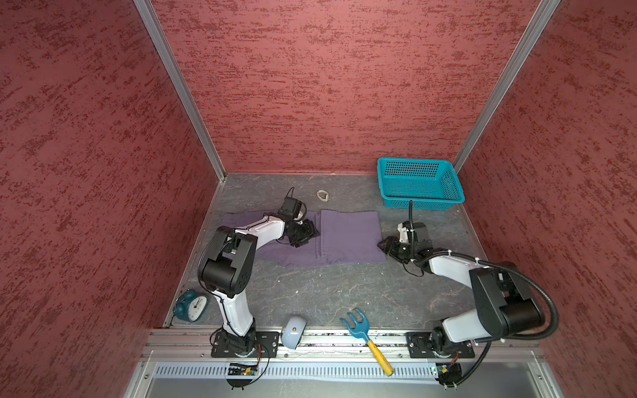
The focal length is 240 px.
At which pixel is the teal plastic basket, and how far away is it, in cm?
(434, 184), 122.9 cm
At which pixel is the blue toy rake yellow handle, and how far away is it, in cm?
(361, 329), 76.7 cm
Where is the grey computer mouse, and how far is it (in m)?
(293, 329), 0.696 m
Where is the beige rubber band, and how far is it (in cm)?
(326, 199), 111.4 cm
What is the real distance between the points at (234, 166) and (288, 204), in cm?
59.5
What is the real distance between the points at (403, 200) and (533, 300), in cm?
70.3
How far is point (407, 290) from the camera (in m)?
0.87
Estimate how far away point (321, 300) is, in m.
0.85
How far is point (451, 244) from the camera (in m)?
0.99
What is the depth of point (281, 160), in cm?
120.8
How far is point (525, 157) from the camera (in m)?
0.82
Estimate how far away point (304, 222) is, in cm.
89.4
